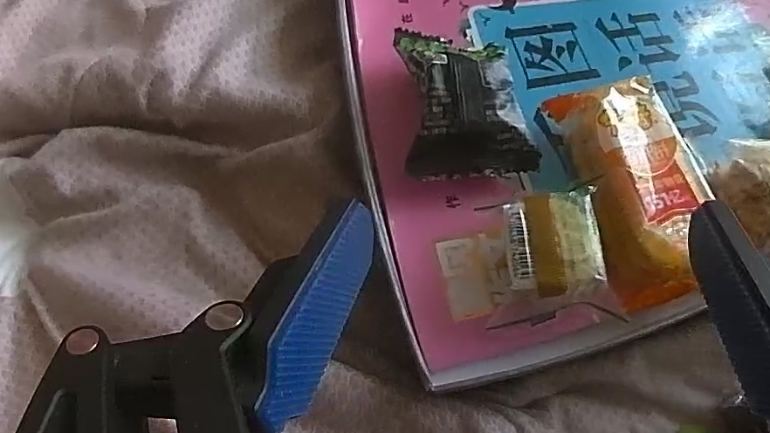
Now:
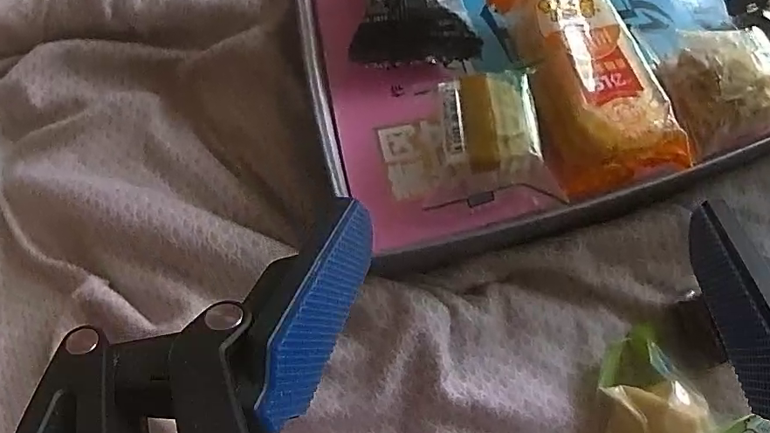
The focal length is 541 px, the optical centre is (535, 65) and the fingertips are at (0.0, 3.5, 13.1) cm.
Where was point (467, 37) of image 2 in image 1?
[526, 150]
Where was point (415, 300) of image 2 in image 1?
[483, 422]
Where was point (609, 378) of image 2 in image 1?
out of view
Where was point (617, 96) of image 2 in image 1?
[676, 213]
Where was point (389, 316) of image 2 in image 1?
out of view
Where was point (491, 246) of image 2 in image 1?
[556, 366]
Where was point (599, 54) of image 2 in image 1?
[657, 170]
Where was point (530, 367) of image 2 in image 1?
out of view
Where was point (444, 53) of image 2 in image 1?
[502, 166]
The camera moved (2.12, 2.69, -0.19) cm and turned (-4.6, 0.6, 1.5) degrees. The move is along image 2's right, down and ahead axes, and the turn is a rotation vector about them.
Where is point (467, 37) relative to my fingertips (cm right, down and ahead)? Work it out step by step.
In image 1: (526, 150)
Lens distortion: small
Corrected for the turn = (526, 150) rotated by (4.6, -0.6, -1.5) degrees = (522, 106)
Shift in y = 106 - 37 = 69 px
Pixels from centre = 106 - 65 = 41 px
Depth = (focal length * move down - pixels from centre * move ahead) / shift = (541 * 2.69 - 41 * (-0.19)) / 69 = (1455.29 - (-7.79)) / 69 = 1463.08 / 69 = 21.2 cm
Right of the camera = (x - centre x) * depth / focal length = (467 - 535) * 21.2 / 541 = -2.7 cm
Down from the camera = (y - centre y) * depth / focal length = (37 - 65) * 21.2 / 541 = -1.1 cm
From the fingertips = (right, down, depth) - fingertips = (-2.7, -1.1, 21.2) - (0.0, 3.5, 13.1) = (-2.7, -4.6, 8.1) cm
Would closing now pinch that exact spot? no
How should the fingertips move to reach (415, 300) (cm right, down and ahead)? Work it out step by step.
In image 1: (483, 422)
Lens distortion: noticeable, but triangulation still works here
Corrected for the turn = (483, 422) rotated by (4.6, -0.6, -1.5) degrees = (488, 364)
Shift in x = 488 - 415 = 73 px
Pixels from centre = 488 - 535 = -47 px
Depth = (focal length * move right - pixels from centre * move ahead) / shift = (541 * 2.12 - (-47) * (-0.19)) / 73 = (1146.92 - 8.93) / 73 = 1137.99 / 73 = 15.6 cm
Right of the camera: about -3.8 cm
Down from the camera: about 7.4 cm
From the fingertips = (right, down, depth) - fingertips = (-3.8, 7.4, 15.6) - (0.0, 3.5, 13.1) = (-3.8, 3.9, 2.5) cm
Would closing now pinch that exact spot? no
